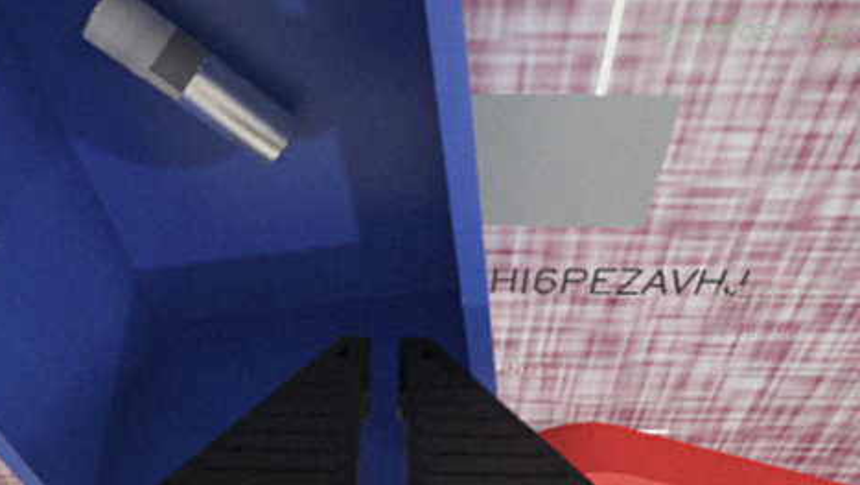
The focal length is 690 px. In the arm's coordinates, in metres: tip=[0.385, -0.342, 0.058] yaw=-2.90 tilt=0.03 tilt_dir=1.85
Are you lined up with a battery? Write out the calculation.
Battery: at (188, 74)
Where the gripper would land: (388, 184)
Gap right in the picture ≈ -0.046 m
Gap up in the picture ≈ 0.036 m
Picture right, in the arm's axes = (cos(yaw), sin(yaw)) = (cos(-2.90), sin(-2.90)) = (-0.971, -0.239)
Picture up, in the arm's axes = (-sin(yaw), cos(yaw)) = (0.239, -0.971)
Move = gap right × picture right + gap up × picture up = -0.046 × (-0.971, -0.239) + 0.036 × (0.239, -0.971) = (0.053, -0.024) m
Goal = tip + move = (0.385, -0.342) + (0.053, -0.024) = (0.438, -0.366) m
Distance to move = √(0.053² + (-0.024)²) = 0.058 m
Lined up (within 0.02 m)? 0.058 ≥ 0.02, so no
